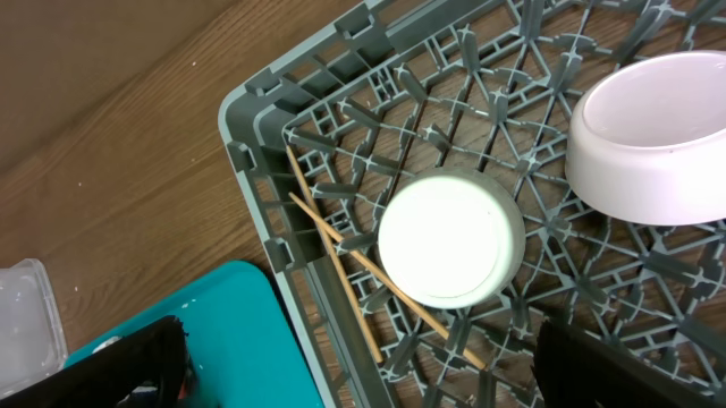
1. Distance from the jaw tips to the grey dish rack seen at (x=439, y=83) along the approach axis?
approximately 30.2 cm
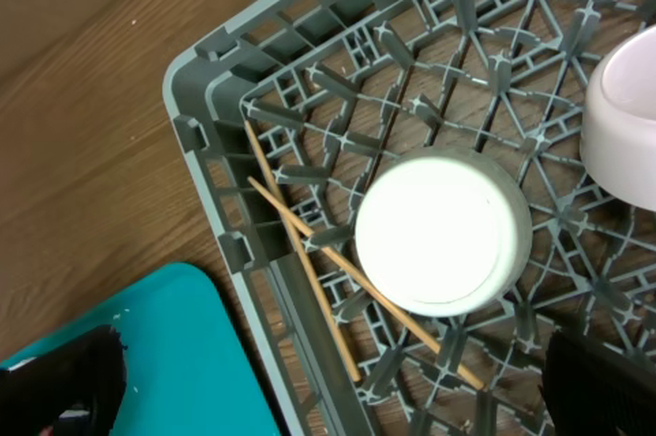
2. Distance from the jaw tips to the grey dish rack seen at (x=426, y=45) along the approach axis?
approximately 30.3 cm
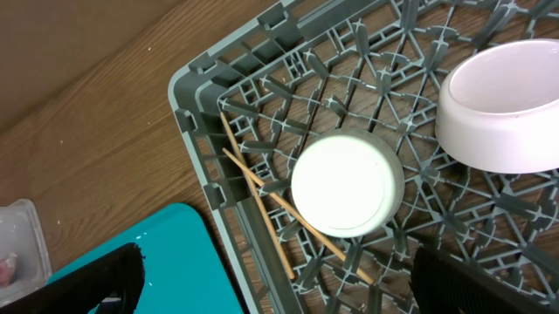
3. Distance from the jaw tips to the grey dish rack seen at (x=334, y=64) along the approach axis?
approximately 30.3 cm
